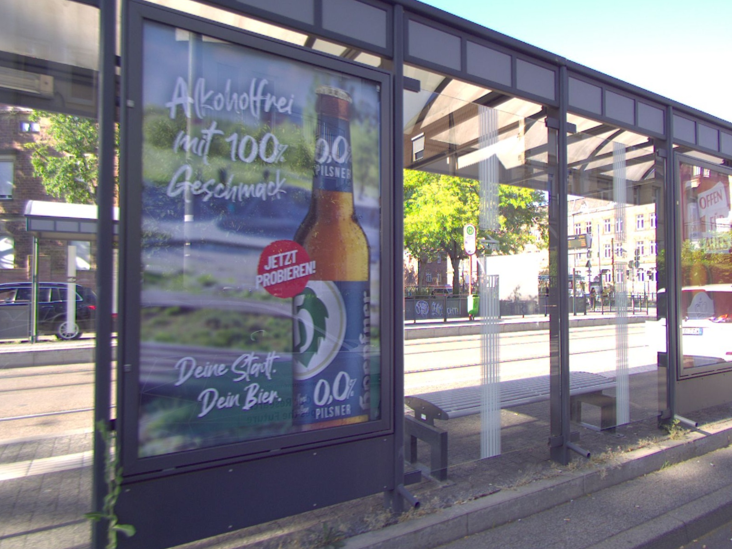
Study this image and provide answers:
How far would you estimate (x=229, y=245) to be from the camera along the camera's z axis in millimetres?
2056

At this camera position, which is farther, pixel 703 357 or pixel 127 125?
pixel 703 357

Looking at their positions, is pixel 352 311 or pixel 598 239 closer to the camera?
pixel 352 311

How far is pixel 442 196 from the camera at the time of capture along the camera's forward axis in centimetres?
3033

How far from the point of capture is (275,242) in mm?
2194

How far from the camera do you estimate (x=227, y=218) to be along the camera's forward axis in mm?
2072

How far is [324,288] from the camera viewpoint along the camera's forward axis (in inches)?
89.7

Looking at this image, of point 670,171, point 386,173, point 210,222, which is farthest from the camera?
point 670,171

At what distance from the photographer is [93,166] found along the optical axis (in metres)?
1.72

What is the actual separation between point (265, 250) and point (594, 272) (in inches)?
2638

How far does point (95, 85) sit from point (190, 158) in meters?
0.41

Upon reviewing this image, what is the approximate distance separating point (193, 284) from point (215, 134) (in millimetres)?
650

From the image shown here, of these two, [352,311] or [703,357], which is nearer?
[352,311]

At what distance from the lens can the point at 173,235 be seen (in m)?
1.94

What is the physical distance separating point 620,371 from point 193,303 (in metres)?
5.91

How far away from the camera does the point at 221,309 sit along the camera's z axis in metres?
2.02

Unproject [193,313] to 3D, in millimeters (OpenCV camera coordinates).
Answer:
(-740, 161, 1956)

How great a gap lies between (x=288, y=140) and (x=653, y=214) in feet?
10.7

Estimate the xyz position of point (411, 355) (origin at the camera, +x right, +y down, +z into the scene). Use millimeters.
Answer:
(945, 1635, 9482)

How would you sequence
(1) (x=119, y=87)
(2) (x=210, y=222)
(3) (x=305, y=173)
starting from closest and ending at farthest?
1. (1) (x=119, y=87)
2. (2) (x=210, y=222)
3. (3) (x=305, y=173)

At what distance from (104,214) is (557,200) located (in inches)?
107

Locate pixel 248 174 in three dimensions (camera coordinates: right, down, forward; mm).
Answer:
(-544, -445, 2109)

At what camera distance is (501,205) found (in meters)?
33.1
